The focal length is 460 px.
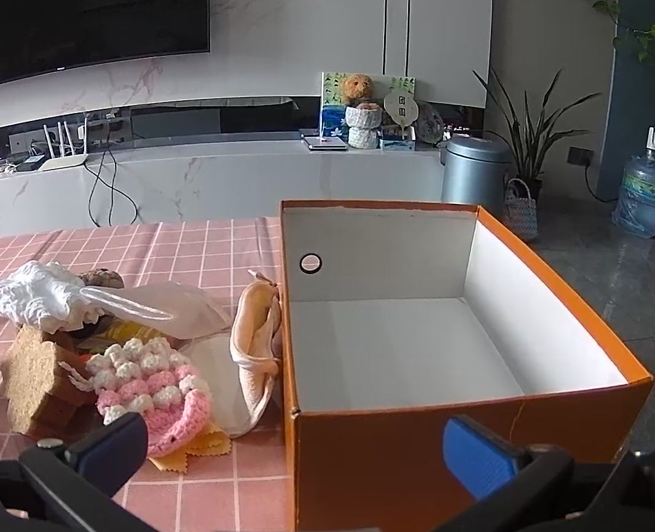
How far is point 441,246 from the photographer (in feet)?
1.610

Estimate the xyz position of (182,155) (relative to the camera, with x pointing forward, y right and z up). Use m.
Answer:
(1.639, -0.536, 0.425)

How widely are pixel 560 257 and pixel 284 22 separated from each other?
145.3 centimetres

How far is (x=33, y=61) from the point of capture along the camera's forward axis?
4.772 ft

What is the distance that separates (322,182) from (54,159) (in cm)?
110.2

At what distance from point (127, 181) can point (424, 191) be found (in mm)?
1153

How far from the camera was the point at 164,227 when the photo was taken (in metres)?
0.698

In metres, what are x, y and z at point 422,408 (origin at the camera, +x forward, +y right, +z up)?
(0.194, 0.043, -0.062)

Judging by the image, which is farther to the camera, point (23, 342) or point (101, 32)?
point (101, 32)

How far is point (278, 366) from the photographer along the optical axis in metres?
0.314

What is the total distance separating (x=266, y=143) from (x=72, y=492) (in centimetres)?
183.6

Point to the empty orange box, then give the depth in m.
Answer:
(428, 436), 0.201 m

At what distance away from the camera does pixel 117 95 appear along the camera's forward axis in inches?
66.33

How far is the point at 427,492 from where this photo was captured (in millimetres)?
223

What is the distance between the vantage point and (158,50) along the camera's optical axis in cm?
155.3

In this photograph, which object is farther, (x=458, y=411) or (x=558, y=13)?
(x=558, y=13)

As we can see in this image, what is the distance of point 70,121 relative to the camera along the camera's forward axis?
1.665m
